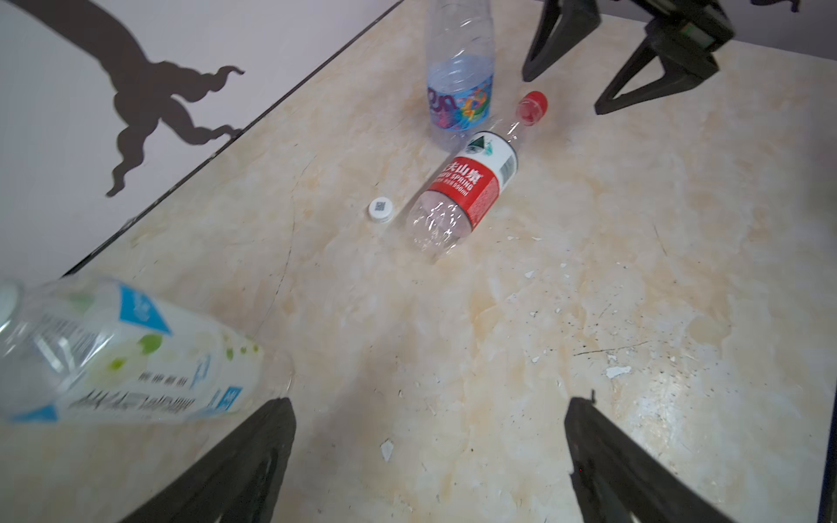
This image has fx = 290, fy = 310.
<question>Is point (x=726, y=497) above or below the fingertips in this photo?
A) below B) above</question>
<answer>A) below</answer>
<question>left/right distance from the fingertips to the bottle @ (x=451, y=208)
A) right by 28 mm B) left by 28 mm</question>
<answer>A) right by 28 mm</answer>
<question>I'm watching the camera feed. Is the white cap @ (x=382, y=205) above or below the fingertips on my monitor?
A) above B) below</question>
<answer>A) above</answer>
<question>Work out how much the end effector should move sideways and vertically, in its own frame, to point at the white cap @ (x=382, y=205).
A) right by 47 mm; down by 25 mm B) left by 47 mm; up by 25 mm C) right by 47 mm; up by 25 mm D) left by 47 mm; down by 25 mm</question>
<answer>D) left by 47 mm; down by 25 mm</answer>
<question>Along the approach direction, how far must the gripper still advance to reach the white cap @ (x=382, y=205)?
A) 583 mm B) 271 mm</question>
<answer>B) 271 mm</answer>
